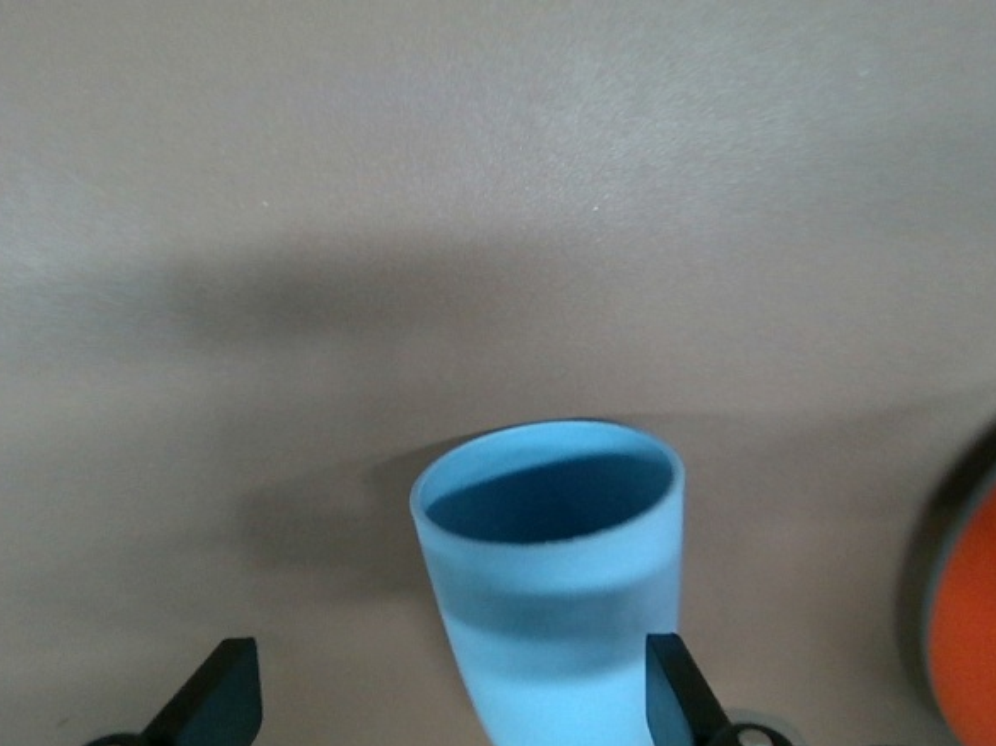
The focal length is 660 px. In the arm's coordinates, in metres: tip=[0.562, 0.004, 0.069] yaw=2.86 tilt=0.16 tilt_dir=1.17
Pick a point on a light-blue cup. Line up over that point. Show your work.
Light-blue cup: at (548, 522)
Where the gripper would land: (458, 607)
Offset right in the picture ≈ 0.028 m
Offset up in the picture ≈ 0.003 m
Picture right, in the arm's axes = (cos(yaw), sin(yaw)) = (cos(2.86), sin(2.86)) = (-0.961, 0.278)
Picture up, in the arm's axes = (-sin(yaw), cos(yaw)) = (-0.278, -0.961)
Move = offset right × picture right + offset up × picture up = 0.028 × (-0.961, 0.278) + 0.003 × (-0.278, -0.961) = (-0.028, 0.005) m
Target = tip + move = (0.562, 0.004) + (-0.028, 0.005) = (0.534, 0.009) m
Distance to move = √((-0.028)² + 0.005²) = 0.028 m
Lined up to begin with (within 0.02 m)? 0.028 ≥ 0.02, so no
